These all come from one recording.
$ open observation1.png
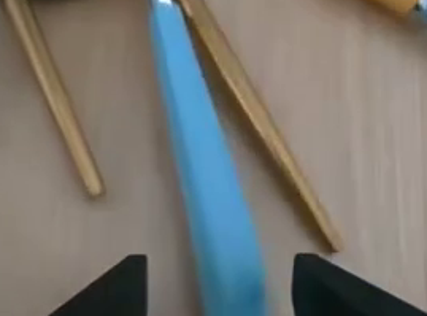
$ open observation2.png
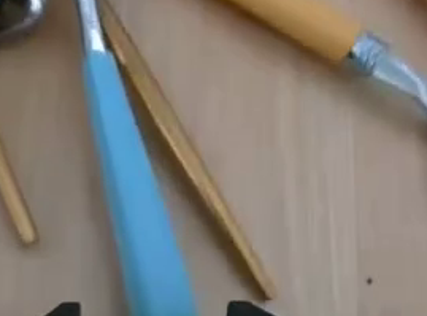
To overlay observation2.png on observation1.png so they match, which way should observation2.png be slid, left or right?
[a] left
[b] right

[b] right

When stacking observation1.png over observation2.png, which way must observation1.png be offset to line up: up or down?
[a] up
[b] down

[b] down

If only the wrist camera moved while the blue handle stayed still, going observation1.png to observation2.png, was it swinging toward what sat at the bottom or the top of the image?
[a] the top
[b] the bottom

[a] the top

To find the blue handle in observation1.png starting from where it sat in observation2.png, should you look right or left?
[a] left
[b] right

[b] right

